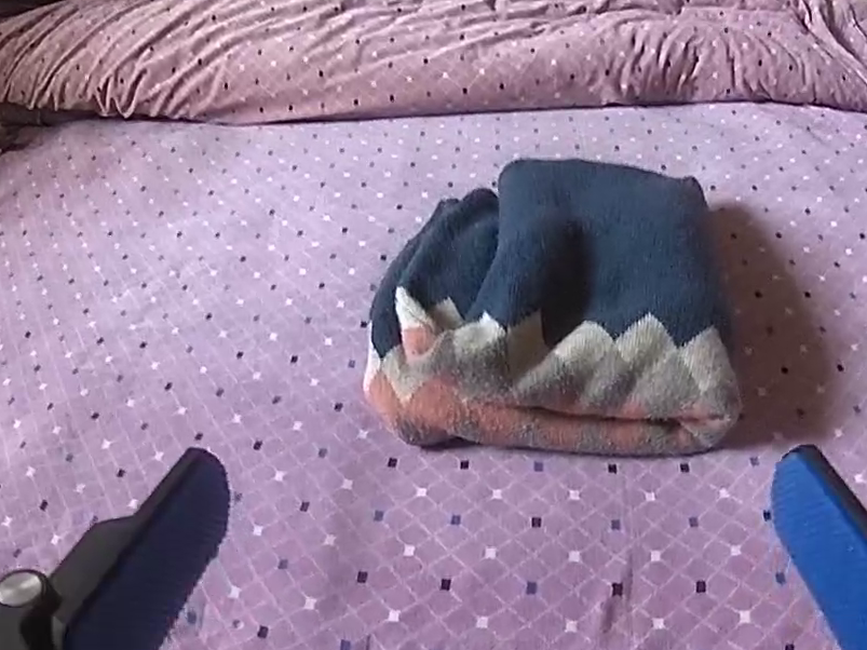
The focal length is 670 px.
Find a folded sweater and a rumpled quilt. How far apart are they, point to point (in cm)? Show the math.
Folded sweater: pixel (560, 322), depth ≈ 47.1 cm
Rumpled quilt: pixel (409, 31), depth ≈ 97.4 cm
Difference in the image plane ≈ 42.8 cm
Depth difference = 97.4 − 47.1 = 50.3 cm
Total distance = √(difference in the image plane² + depth difference²) = √(42.8² + 50.3²) = 66.0 cm
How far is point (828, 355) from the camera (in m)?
0.53
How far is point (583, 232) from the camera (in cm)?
55.1
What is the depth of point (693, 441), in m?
0.45
